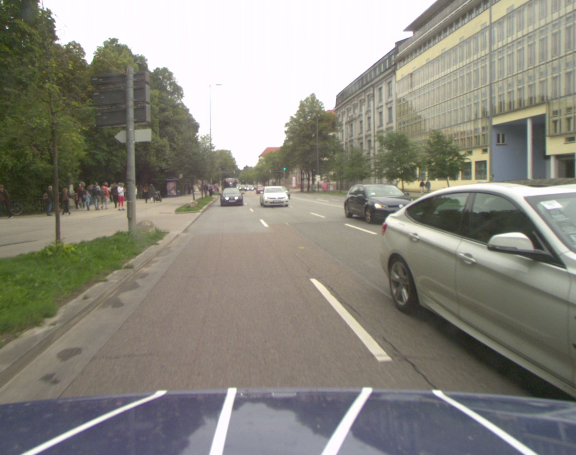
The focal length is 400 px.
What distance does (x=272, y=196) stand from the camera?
28152mm

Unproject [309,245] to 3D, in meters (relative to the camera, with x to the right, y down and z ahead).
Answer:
(0.46, 0.42, 10.64)

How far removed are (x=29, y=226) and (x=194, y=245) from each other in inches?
345

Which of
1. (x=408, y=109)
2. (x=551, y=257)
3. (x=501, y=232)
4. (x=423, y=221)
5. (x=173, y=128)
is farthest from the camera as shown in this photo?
(x=408, y=109)

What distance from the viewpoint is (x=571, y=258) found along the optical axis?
11.9 ft

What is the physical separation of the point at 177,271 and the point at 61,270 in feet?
7.00

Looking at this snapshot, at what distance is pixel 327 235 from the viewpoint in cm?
1281

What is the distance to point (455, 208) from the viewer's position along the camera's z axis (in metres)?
4.42

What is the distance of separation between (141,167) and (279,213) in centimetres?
3521

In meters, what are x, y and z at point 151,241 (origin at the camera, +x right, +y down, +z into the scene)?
(-3.84, 0.37, 10.66)

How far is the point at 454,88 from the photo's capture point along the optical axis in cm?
4716

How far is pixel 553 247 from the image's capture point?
3.82 metres

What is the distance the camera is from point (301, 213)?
21.5 metres

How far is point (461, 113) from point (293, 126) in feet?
123

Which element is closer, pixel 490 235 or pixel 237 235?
pixel 490 235

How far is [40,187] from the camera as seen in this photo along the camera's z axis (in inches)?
898

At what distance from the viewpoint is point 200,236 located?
12990mm

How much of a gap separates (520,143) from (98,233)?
4130 centimetres

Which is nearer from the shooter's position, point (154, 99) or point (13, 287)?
point (13, 287)

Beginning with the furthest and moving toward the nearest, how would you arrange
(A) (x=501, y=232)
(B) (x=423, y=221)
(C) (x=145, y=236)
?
(C) (x=145, y=236) > (B) (x=423, y=221) > (A) (x=501, y=232)

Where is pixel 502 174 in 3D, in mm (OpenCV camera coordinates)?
(20369, -5400, 41956)

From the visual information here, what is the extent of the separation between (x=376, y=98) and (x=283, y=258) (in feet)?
223

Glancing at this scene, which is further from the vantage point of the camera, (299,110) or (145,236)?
(299,110)
